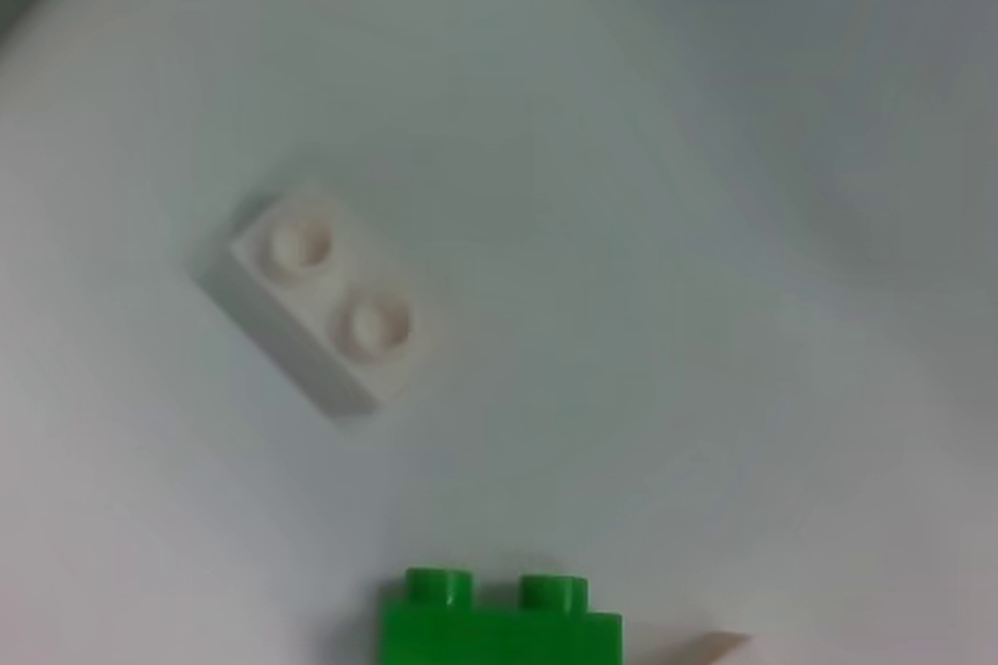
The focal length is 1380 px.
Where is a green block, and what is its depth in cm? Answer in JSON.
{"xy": [502, 629], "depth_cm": 18.2}
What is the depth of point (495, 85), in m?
0.211
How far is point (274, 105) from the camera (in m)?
0.208
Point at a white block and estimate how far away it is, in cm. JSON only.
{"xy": [331, 299], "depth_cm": 19.4}
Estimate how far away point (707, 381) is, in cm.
20.2
